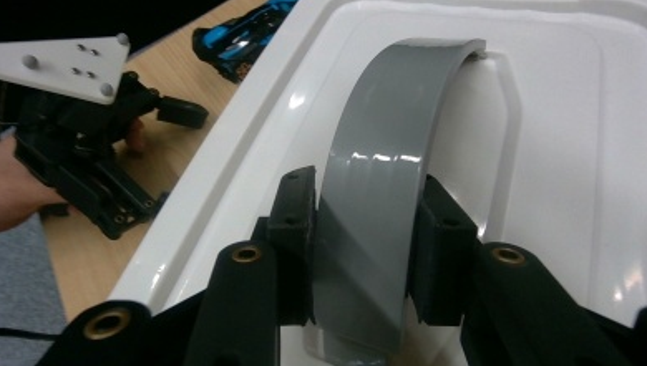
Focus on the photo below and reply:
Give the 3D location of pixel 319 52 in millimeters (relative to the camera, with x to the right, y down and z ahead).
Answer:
(-2, -66, 182)

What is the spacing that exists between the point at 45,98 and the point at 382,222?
0.230m

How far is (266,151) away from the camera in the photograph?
164 mm

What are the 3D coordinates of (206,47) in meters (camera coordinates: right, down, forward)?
(-0.115, -0.134, 0.351)

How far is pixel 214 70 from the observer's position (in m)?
0.372

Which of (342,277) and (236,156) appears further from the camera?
(236,156)

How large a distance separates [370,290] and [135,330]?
4.9cm

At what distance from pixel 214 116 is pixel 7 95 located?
0.149m

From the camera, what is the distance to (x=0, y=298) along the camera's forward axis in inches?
38.23

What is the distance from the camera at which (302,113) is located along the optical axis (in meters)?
0.168

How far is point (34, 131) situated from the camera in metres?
0.217

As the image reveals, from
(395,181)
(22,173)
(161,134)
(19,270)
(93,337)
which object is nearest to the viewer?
(93,337)

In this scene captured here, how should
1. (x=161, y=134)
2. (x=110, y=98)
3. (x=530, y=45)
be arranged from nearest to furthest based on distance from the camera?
(x=530, y=45), (x=110, y=98), (x=161, y=134)

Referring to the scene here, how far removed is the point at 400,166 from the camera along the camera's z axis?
8.4 cm

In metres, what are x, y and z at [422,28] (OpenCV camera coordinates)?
(0.047, -0.074, 0.172)

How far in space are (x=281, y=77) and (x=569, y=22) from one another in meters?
0.129

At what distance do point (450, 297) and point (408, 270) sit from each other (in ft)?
0.033

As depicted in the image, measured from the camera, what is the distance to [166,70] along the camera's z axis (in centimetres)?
38.8

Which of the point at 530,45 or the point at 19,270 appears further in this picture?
the point at 19,270

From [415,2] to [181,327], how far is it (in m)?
0.179

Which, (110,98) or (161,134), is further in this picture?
(161,134)

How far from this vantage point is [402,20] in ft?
0.584

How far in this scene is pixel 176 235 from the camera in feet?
0.485
